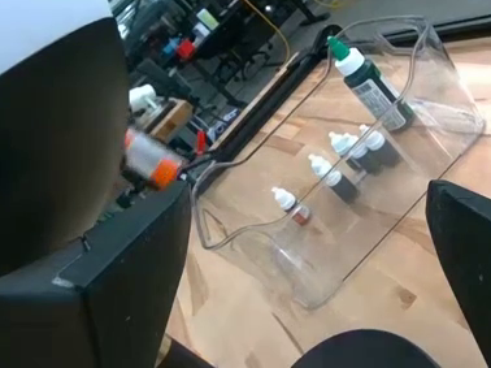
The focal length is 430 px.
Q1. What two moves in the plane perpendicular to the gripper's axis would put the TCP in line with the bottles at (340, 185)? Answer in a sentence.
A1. Move 3.9 cm to the right and 10.7 cm down.

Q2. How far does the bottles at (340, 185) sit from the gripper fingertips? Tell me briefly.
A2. roughly 24.2 cm

